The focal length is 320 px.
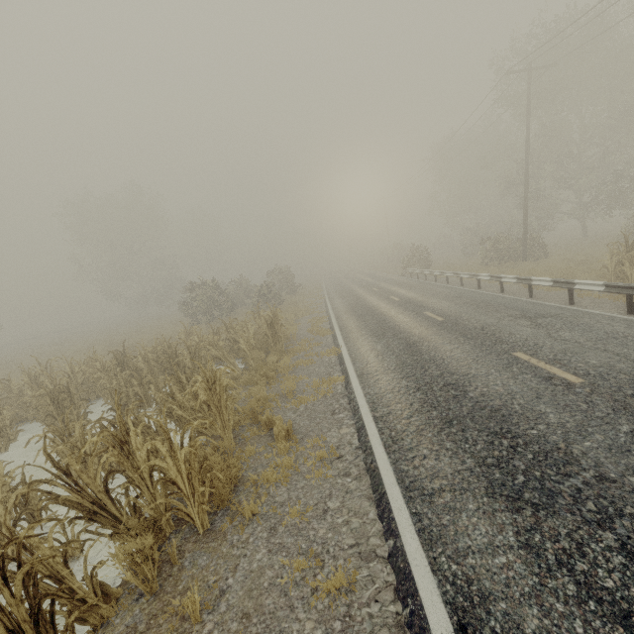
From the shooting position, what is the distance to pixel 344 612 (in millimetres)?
2922

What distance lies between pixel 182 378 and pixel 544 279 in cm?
1247

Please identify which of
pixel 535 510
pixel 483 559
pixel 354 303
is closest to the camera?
pixel 483 559

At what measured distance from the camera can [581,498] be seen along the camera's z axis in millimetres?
3277

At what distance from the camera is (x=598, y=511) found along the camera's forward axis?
3.10 metres

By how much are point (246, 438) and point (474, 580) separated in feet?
14.7

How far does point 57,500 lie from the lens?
4078mm

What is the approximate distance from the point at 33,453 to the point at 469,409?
11592 millimetres

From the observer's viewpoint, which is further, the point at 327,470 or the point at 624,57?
the point at 624,57

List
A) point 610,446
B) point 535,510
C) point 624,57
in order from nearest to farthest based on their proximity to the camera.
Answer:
point 535,510 → point 610,446 → point 624,57

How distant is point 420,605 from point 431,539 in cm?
64

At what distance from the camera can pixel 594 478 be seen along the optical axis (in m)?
3.46

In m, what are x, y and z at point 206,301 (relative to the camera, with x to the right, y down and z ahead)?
(-8.03, -1.12, 23.05)

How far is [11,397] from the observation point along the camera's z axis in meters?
11.4

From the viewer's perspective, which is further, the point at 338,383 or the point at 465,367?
the point at 338,383

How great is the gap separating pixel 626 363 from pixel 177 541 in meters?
7.87

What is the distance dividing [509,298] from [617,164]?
25776mm

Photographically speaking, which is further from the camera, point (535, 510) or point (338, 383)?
point (338, 383)

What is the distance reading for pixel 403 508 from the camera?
3.73 metres

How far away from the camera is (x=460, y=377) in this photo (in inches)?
257

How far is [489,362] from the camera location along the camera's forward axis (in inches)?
273
